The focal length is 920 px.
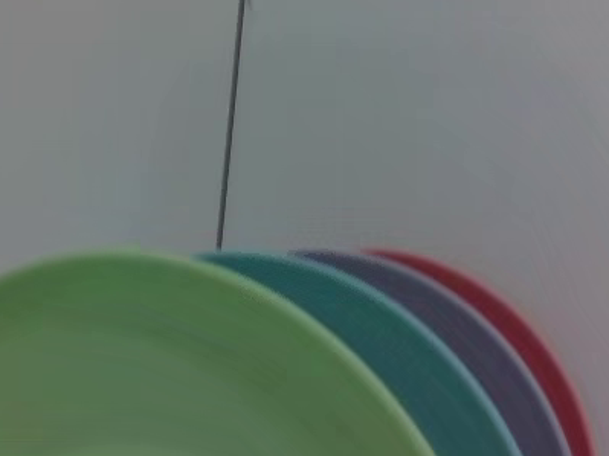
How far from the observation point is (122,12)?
21.43 inches

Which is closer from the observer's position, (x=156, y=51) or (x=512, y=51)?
(x=512, y=51)

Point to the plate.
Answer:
(132, 426)

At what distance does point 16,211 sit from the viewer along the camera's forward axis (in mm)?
575

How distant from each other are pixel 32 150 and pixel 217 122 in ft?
0.429

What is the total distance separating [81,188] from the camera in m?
0.557

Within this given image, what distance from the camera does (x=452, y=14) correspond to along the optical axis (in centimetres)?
47.3

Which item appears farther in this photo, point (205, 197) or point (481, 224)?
point (205, 197)

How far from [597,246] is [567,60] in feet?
0.298

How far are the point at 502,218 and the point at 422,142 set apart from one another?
5.6cm

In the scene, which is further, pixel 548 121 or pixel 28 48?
pixel 28 48

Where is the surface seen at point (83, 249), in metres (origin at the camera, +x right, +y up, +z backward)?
(-0.134, -0.013, -0.556)

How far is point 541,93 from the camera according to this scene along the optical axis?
45.8 cm

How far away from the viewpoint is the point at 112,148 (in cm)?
54.8

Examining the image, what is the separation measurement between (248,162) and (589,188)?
179 mm

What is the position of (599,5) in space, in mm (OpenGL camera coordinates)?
(140, 107, -450)

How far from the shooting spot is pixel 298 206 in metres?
0.503

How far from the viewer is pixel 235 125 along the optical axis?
51.7 centimetres
